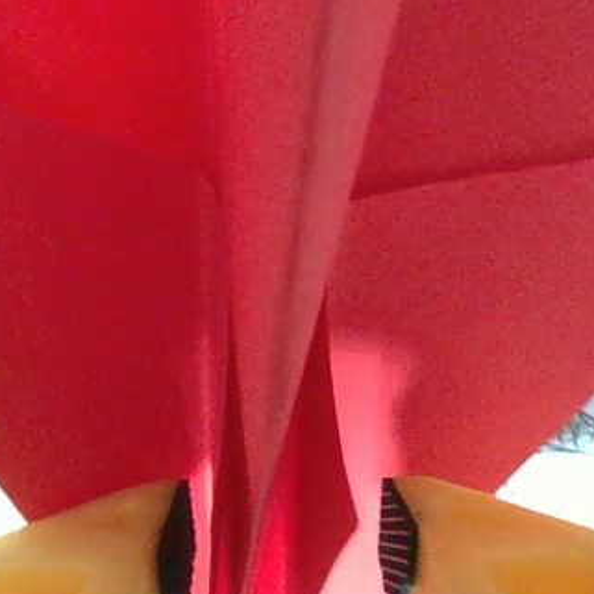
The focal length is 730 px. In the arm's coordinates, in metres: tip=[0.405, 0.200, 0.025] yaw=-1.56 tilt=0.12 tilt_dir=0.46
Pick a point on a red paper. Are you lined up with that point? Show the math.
Red paper: pixel (71, 61)
Going straight down, the gripper lands at: (289, 501)
Offset right in the picture ≈ -0.022 m
Offset up in the picture ≈ 0.057 m
Picture right, in the arm's axes = (cos(yaw), sin(yaw)) = (cos(-1.56), sin(-1.56)) = (0.011, -1.000)
Picture up, in the arm's axes = (-sin(yaw), cos(yaw)) = (1.000, 0.011)
Move = offset right · picture right + offset up · picture up = -0.022 · (0.011, -1.000) + 0.057 · (1.000, 0.011) = (0.057, 0.023) m
New position = tip + move = (0.405, 0.200) + (0.057, 0.023) = (0.462, 0.223) m
Distance to move = √(0.057² + 0.023²) = 0.061 m
Lined up (within 0.02 m)? 0.061 ≥ 0.02, so no
